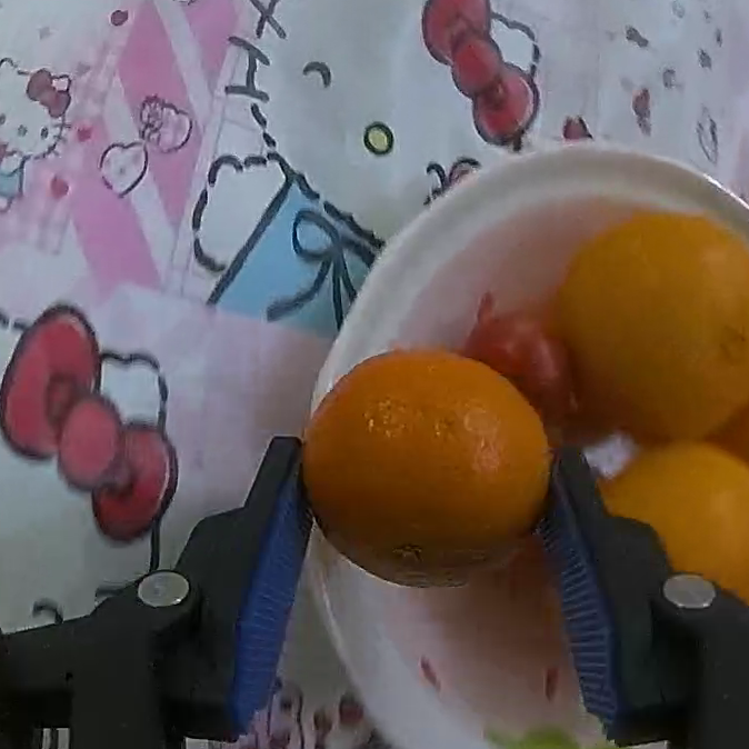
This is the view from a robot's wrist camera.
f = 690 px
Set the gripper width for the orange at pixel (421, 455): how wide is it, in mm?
It's about 40 millimetres across.
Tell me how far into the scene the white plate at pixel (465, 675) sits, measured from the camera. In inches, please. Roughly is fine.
I'd say 6 inches.
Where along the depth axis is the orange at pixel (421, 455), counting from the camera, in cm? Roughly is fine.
Roughly 10 centimetres.
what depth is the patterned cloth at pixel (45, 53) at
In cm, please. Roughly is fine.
14 centimetres.
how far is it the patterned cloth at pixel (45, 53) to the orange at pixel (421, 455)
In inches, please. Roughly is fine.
Looks like 5 inches.
